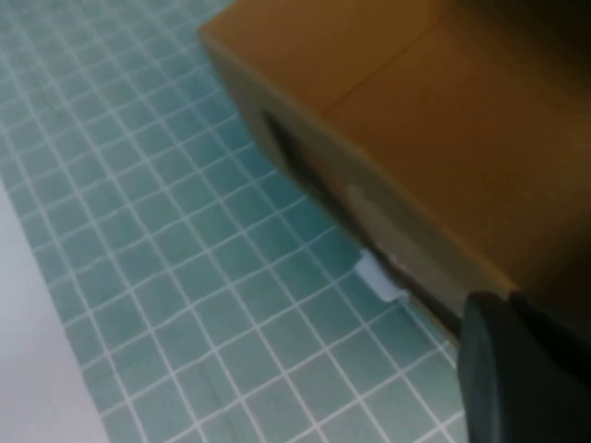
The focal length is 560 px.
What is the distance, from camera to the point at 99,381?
0.460 m

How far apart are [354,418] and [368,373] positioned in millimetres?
38

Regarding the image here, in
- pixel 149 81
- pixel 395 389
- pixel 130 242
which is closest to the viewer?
pixel 395 389

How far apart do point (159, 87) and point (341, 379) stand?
0.397 m

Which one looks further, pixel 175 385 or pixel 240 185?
pixel 240 185

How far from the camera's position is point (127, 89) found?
650 mm

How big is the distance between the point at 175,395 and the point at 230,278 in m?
0.113

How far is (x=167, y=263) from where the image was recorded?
523 millimetres

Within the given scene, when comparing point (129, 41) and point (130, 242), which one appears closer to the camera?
point (130, 242)

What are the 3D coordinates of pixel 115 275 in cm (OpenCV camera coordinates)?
(-15.8, 4.4, 51.4)

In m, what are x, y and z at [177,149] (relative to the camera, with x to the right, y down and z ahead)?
(-0.117, -0.083, 0.595)

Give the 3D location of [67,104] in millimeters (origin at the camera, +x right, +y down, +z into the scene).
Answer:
(-253, -142, 646)

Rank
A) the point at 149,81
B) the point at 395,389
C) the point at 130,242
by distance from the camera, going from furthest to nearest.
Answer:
the point at 149,81 → the point at 130,242 → the point at 395,389

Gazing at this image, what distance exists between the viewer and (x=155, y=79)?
65.5cm

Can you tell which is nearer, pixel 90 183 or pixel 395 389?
pixel 395 389

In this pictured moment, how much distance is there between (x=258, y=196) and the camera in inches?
21.70

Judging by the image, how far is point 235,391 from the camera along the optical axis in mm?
444

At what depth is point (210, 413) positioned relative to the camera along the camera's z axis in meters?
0.436

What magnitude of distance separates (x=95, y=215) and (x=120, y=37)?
275mm

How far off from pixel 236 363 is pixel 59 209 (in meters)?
0.251

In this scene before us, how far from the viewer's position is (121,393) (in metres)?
0.452

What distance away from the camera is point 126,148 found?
0.601 m

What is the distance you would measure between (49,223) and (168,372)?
207 millimetres
